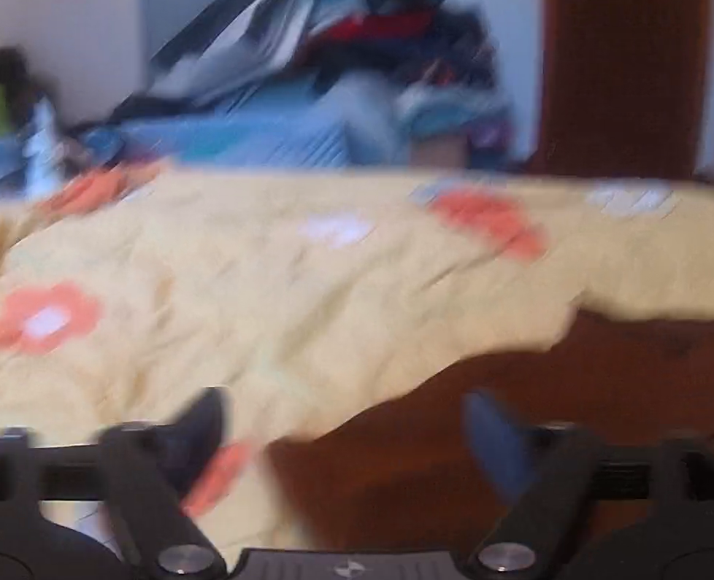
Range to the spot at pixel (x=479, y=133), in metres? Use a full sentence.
Measured from the camera, the spot at pixel (x=479, y=133) is 1.981 m away.

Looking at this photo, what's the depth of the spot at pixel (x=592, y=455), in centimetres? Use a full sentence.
The spot at pixel (x=592, y=455) sits 8.8 cm from the camera.

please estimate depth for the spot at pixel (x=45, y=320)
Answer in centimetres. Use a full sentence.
In this image, the depth of the spot at pixel (x=45, y=320) is roughly 35.8 cm.

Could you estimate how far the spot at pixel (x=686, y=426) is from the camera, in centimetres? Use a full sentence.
The spot at pixel (x=686, y=426) sits 25.2 cm from the camera.

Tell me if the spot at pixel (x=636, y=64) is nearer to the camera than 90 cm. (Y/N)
N

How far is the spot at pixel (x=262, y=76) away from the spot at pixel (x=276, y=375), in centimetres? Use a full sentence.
Taking depth into account, the spot at pixel (x=262, y=76) and the spot at pixel (x=276, y=375) are 155.5 cm apart.

